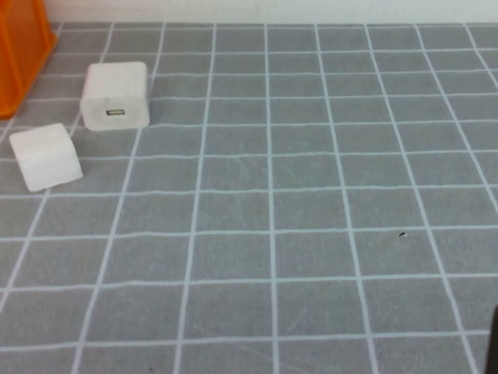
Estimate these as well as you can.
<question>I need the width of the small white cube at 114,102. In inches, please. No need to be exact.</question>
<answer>2</answer>
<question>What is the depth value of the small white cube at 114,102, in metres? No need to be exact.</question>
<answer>0.48</answer>
